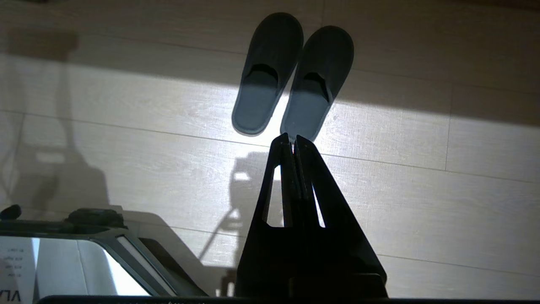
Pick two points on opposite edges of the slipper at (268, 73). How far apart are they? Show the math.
True span ≈ 9.6 cm
Endpoints: (244, 67), (287, 79)
Span in the image = √((287 − 244)² + (79 − 67)²) = 45 px
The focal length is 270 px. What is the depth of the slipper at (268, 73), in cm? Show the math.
Distance = focal length × true span ÷ span in the image = 270 × 9.6 ÷ 45 = 57.6 cm
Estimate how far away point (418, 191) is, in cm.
58.3
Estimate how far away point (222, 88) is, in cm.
59.7
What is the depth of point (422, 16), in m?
0.611
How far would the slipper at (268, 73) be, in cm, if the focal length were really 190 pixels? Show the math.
Distance = focal length × true span ÷ span in the image = 190 × 9.6 ÷ 45 = 40.5 cm
